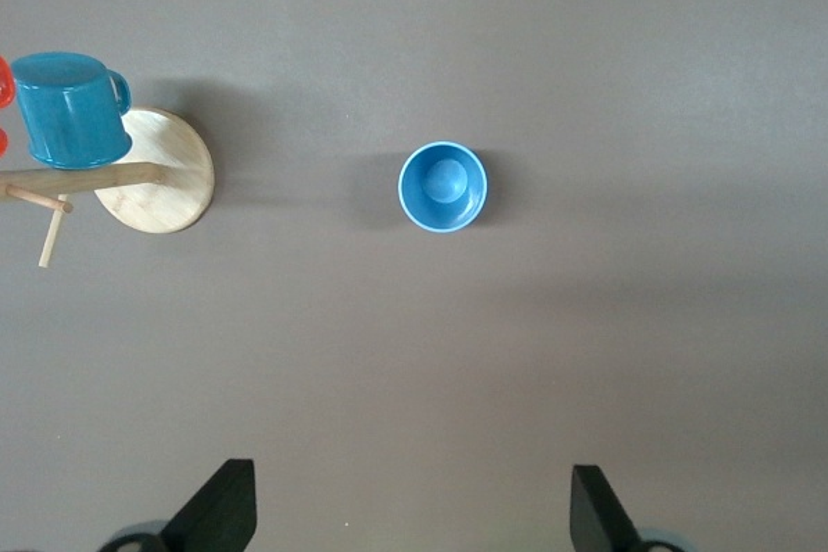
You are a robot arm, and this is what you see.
How far is the blue cup seen at <72, 99> from the fingertips, broken down into sideways, up-down and forward-back? Round it. Reply in plain English.
The arm brings its fingertips to the blue cup seen at <72, 99> by translating the gripper 0.28 m left, 0.19 m up and 0.26 m forward.
